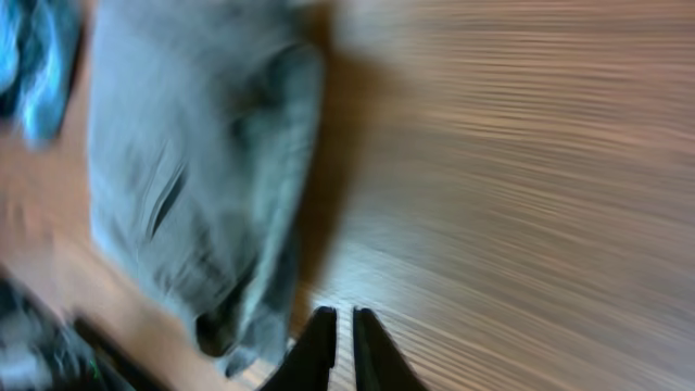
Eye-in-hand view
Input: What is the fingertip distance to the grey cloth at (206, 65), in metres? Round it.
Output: Approximately 0.21 m.
